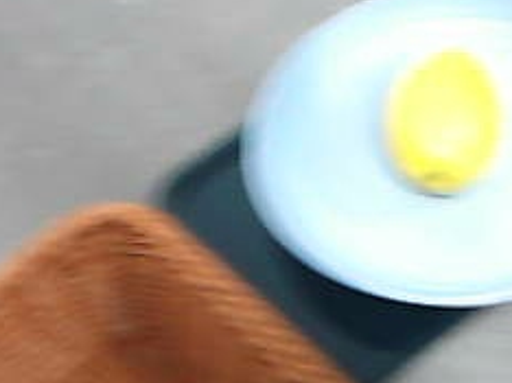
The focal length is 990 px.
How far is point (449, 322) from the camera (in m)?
0.46
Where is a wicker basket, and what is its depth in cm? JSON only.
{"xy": [110, 362], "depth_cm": 46.7}
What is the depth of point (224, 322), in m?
0.41
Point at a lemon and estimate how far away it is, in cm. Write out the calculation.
Location: (440, 110)
Opposite edges: (414, 63), (473, 180)
Size in pixels = √((473 - 414)² + (180 - 63)²) = 131 px
Physical size ≈ 6.4 cm
Depth = focal length × physical size / size in pixels = 990 × 6.4 / 131 = 48.4 cm
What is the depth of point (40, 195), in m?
0.54
